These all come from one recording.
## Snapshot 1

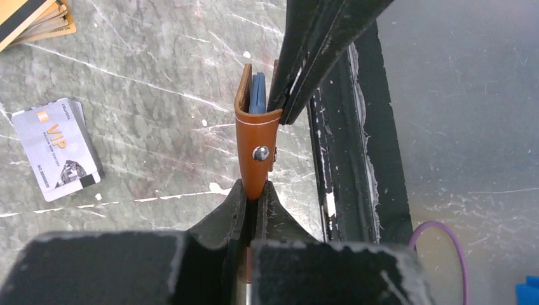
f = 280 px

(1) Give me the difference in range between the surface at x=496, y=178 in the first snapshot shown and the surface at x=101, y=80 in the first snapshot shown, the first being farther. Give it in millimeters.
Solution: around 98 mm
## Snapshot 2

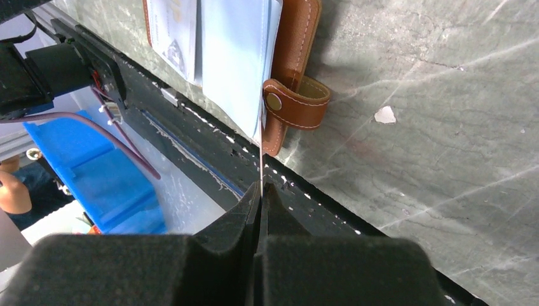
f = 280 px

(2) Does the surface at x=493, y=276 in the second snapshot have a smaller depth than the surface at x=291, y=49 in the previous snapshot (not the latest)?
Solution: no
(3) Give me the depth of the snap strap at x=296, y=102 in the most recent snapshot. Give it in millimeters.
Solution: around 127 mm
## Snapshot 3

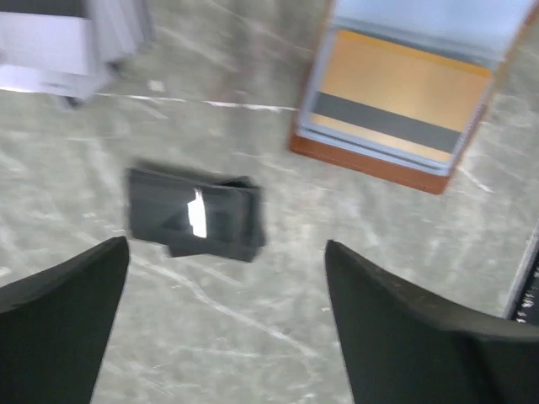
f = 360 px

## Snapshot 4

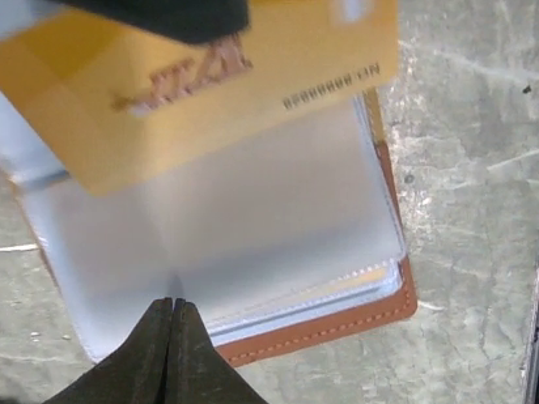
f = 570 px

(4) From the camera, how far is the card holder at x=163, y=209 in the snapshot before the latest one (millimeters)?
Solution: around 267 mm
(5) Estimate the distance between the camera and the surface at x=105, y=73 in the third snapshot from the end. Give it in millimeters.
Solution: around 355 mm
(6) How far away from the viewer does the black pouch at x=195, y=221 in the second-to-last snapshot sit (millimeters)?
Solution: around 266 mm
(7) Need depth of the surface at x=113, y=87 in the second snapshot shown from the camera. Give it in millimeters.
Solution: around 360 mm
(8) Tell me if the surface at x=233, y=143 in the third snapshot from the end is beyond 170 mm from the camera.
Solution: yes
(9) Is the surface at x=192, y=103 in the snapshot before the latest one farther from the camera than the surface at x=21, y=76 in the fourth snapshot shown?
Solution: yes
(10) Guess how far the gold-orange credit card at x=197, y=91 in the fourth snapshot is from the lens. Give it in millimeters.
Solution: around 130 mm
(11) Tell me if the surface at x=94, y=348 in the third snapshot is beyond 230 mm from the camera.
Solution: no
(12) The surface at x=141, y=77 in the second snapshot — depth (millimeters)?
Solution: around 303 mm
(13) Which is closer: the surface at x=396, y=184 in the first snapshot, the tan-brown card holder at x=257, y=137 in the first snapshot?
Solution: the tan-brown card holder at x=257, y=137 in the first snapshot
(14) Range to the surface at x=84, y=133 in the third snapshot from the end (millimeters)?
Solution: around 574 mm
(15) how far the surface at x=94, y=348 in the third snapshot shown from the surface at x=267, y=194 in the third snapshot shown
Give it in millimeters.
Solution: around 169 mm
